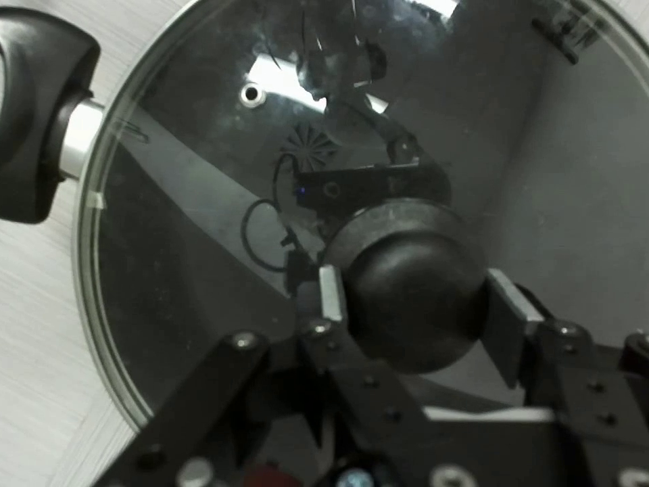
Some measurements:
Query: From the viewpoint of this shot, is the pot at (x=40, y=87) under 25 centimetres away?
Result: Yes
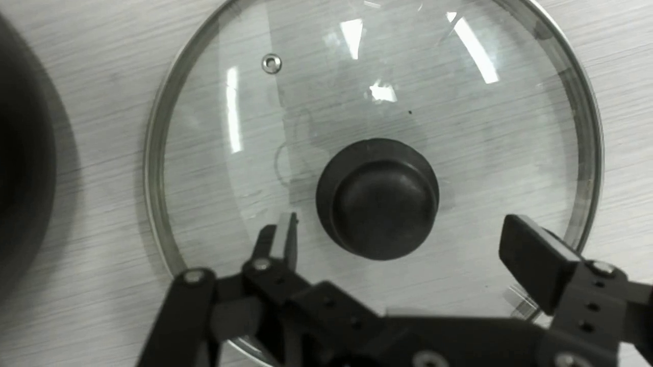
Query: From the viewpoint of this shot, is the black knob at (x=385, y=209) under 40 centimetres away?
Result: Yes
